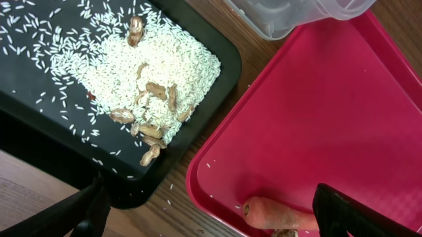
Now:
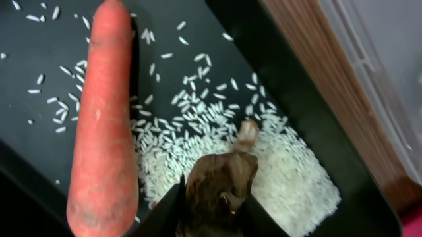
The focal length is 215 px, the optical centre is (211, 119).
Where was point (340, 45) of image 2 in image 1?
out of view
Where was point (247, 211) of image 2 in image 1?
on the gripper
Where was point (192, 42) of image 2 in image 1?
out of view
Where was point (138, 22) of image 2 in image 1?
out of view
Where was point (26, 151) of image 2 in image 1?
out of view
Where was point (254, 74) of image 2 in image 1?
out of view
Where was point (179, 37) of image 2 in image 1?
out of view
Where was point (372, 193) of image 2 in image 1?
[217, 36]
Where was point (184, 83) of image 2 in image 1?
[82, 1]
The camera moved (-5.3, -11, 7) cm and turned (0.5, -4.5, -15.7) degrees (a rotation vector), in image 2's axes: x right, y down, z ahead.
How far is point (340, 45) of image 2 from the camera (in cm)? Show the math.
In image 1: out of view, so can't triangulate
Depth by eye ≈ 13.6 cm
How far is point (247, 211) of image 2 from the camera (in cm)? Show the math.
In image 1: it moves with the camera, so can't triangulate
Depth by eye ≈ 6.8 cm
